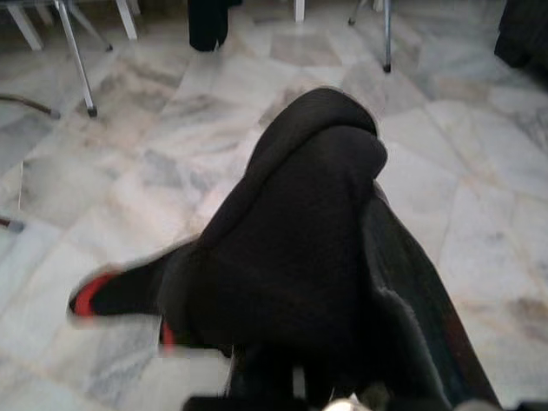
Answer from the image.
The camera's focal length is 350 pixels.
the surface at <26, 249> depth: 86.4 centimetres
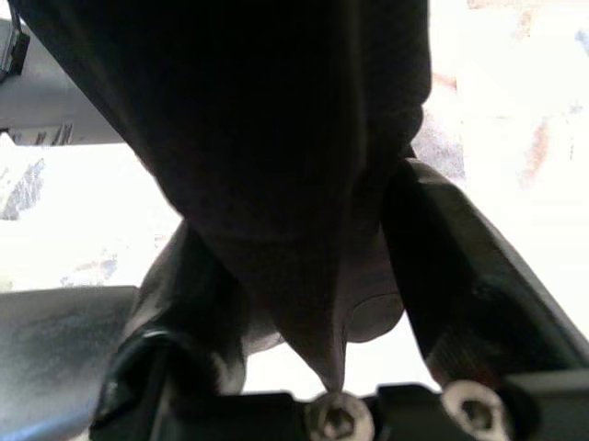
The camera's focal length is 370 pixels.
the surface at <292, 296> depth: 6.6 centimetres
